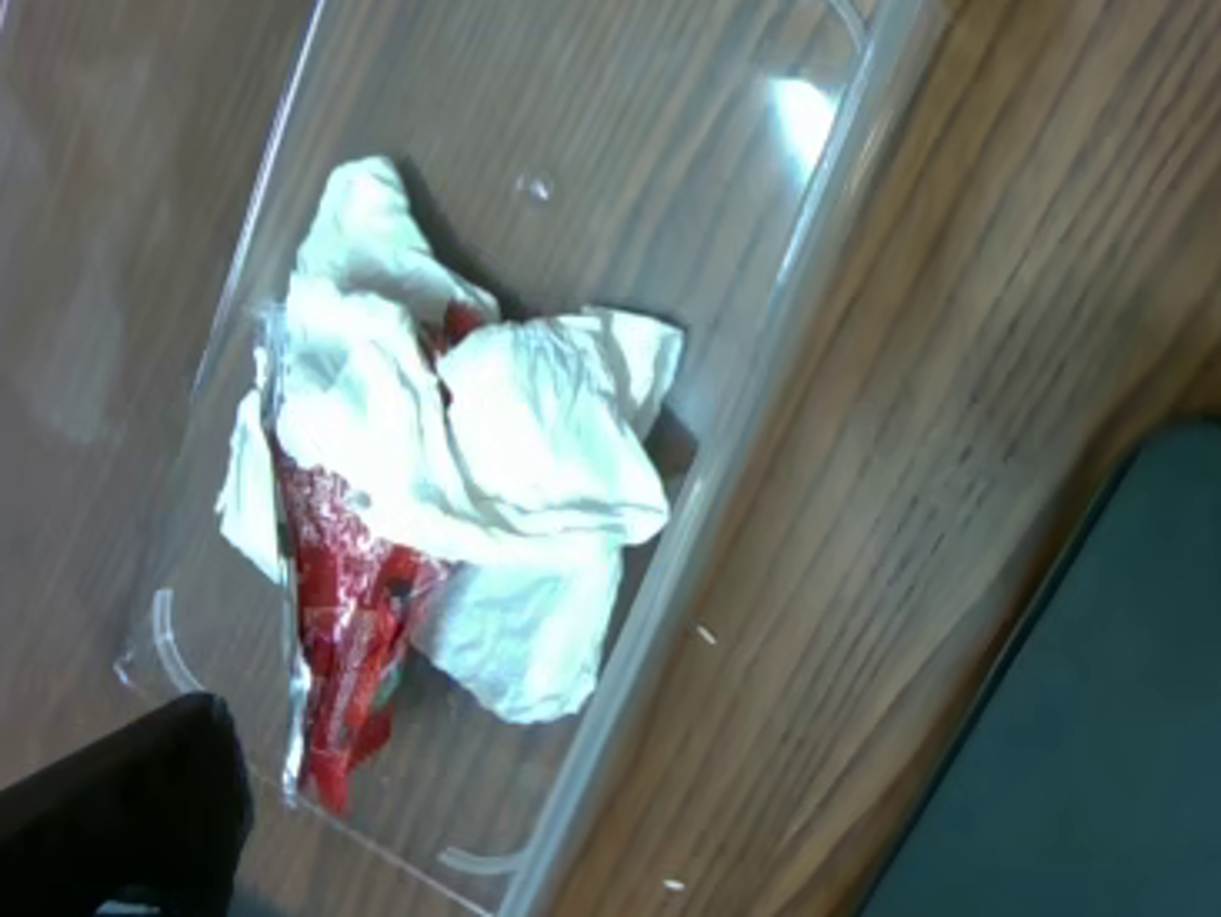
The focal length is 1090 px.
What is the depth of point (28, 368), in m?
0.277
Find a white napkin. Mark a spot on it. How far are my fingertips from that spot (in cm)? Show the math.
Where the fingertips would meet: at (755, 756), depth ≈ 9.5 cm
White napkin: at (505, 478), depth ≈ 26.0 cm
Forward = object depth − fingertip depth = 26.0 − 9.5 = 16.5 cm
Right of the fingertips ≈ -6.0 cm
Down from the fingertips ≈ -0.6 cm
Total distance = √(forward² + right² + down²) = √(16.5² + (-6.0)² + (-0.6)²) = 17.6 cm
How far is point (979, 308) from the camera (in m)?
0.259
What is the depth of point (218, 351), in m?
0.325
